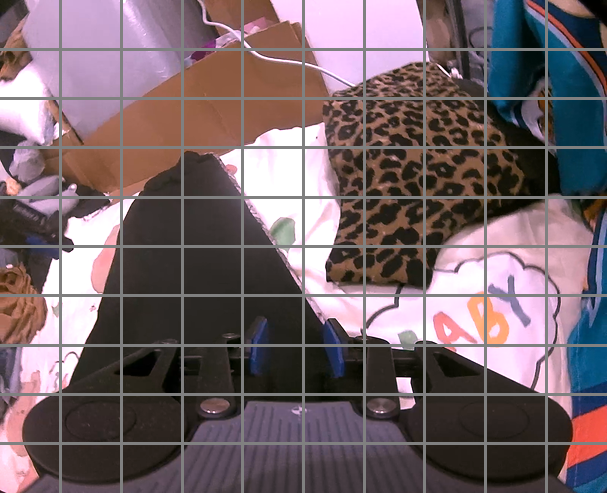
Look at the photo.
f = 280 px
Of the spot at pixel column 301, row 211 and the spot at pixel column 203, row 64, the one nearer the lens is the spot at pixel column 301, row 211.
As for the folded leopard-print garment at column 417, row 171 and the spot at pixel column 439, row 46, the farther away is the spot at pixel column 439, row 46.
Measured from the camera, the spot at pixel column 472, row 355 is 0.18 m away.
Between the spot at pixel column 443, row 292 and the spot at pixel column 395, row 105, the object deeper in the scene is the spot at pixel column 395, row 105.
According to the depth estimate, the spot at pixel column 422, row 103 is 0.29 m from the camera.
